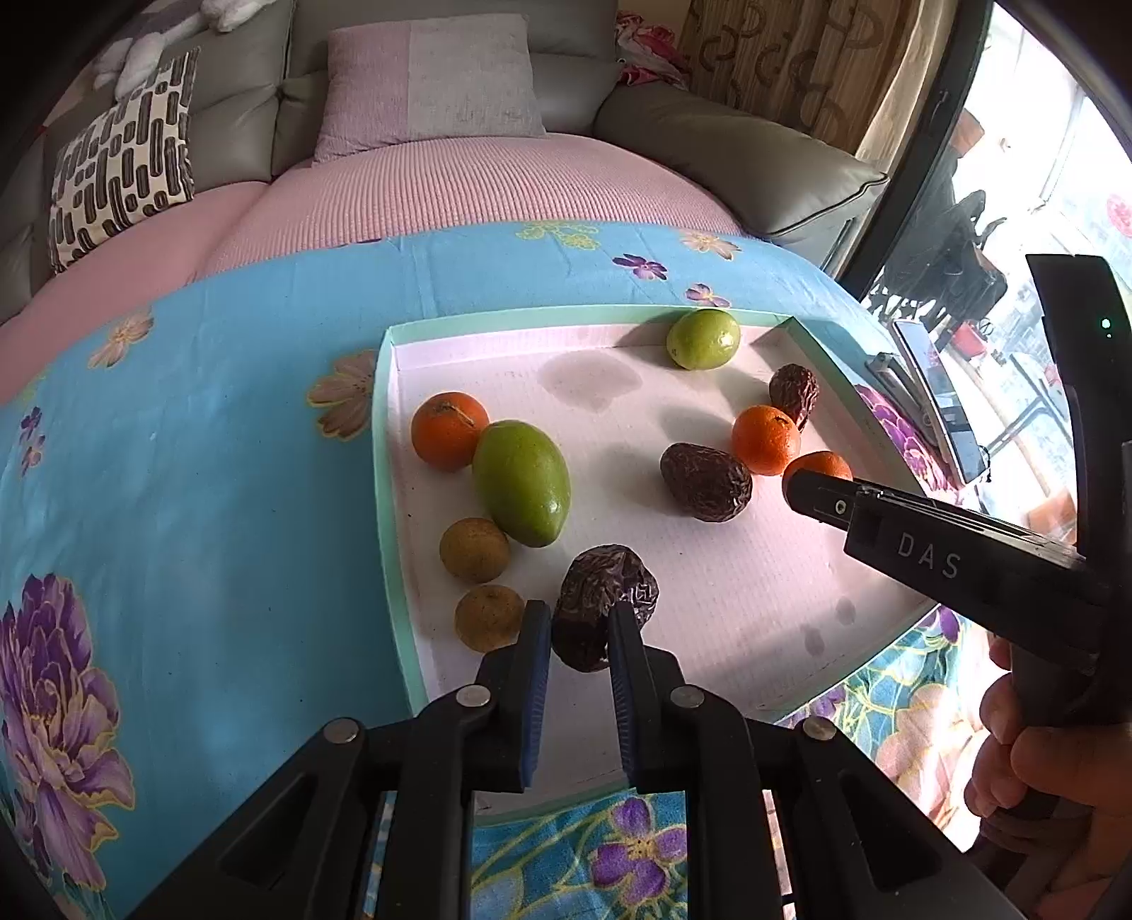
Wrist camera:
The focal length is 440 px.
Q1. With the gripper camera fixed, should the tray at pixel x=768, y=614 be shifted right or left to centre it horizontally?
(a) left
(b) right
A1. (a) left

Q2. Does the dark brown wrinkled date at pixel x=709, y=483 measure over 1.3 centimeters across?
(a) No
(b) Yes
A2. (b) Yes

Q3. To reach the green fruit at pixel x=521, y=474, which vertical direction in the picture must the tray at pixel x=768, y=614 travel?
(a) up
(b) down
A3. (a) up

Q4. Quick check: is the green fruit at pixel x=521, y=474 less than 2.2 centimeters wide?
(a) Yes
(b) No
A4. (b) No

